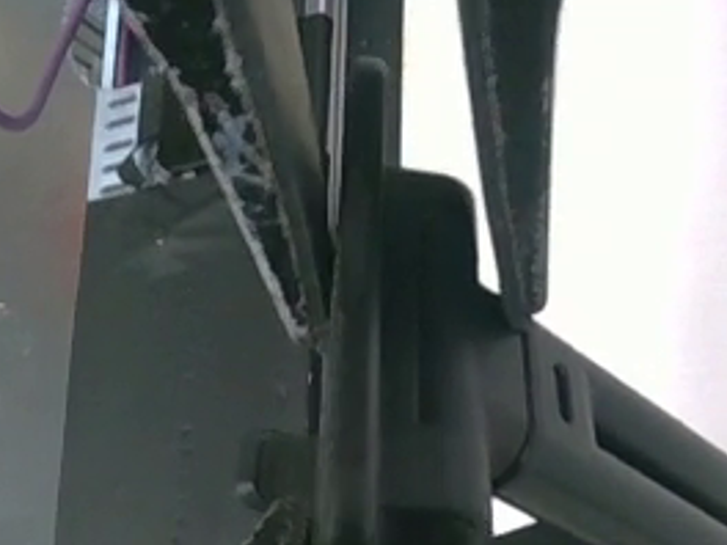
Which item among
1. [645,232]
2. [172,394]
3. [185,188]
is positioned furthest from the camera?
[185,188]

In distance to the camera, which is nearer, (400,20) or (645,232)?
(645,232)

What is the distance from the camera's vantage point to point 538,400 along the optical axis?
0.13 meters

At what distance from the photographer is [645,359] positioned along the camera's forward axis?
0.37 m

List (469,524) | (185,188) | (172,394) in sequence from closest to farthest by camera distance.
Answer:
(469,524) → (172,394) → (185,188)

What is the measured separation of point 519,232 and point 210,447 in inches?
13.42

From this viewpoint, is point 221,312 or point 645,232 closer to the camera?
point 645,232

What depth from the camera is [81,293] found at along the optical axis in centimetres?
50.2

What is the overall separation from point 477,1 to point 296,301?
0.147ft

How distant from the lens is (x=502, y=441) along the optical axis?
0.12 meters

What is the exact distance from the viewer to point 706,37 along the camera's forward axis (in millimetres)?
401

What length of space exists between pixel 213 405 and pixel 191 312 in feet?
0.15

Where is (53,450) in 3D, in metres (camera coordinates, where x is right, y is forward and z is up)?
(-0.141, 0.483, -0.081)

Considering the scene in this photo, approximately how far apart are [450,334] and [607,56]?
325 millimetres

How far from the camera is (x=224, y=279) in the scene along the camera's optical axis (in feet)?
1.52

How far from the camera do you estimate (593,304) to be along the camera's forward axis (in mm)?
389

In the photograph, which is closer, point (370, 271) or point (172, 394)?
point (370, 271)

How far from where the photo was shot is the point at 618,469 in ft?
0.45

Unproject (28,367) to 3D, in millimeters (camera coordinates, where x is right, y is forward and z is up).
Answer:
(-159, 507, -45)

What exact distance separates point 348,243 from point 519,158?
0.073ft

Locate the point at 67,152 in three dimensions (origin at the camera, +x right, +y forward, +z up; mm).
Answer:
(-146, 539, 58)

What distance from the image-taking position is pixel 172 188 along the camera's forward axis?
49.4cm

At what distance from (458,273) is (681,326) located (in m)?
0.27
